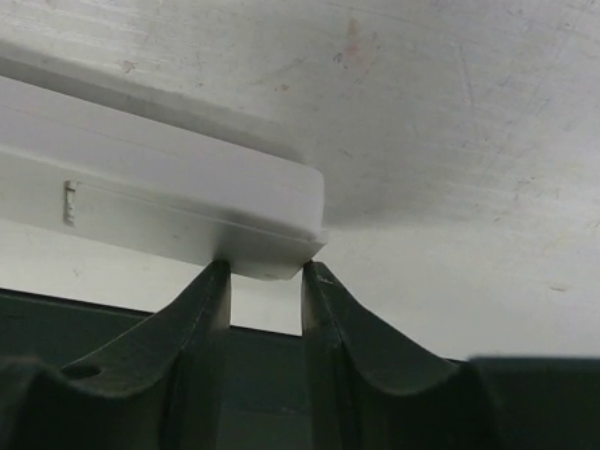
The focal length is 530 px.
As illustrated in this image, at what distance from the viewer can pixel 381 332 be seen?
9.1 centimetres

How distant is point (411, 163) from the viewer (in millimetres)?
144

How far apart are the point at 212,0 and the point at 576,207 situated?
0.387 ft

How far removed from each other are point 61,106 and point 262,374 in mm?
154

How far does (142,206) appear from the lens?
12.3 centimetres

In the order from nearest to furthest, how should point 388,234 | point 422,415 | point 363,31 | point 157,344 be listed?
1. point 422,415
2. point 157,344
3. point 363,31
4. point 388,234

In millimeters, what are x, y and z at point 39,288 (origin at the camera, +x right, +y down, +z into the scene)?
(-96, 23, 190)

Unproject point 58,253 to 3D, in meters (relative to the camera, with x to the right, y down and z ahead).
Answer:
(-0.081, 0.009, 0.174)

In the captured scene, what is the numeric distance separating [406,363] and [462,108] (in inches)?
3.04

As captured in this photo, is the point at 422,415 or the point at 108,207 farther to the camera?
the point at 108,207

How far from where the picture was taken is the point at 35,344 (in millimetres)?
219

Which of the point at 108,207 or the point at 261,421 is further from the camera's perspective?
the point at 261,421

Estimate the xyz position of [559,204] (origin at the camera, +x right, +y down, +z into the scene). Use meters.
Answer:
(0.075, -0.006, 0.156)

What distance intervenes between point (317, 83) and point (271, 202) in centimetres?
3.0

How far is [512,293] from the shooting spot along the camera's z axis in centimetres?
19.0

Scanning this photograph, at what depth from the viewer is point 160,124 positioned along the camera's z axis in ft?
0.405

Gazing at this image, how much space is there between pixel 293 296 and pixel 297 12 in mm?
107

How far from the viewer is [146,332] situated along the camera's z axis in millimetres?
89

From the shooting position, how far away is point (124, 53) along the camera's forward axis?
11.9 cm

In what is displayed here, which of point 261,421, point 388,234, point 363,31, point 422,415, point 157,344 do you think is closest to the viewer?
point 422,415

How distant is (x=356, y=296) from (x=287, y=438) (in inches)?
5.19

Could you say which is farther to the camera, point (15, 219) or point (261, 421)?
point (261, 421)

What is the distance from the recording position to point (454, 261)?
0.578ft
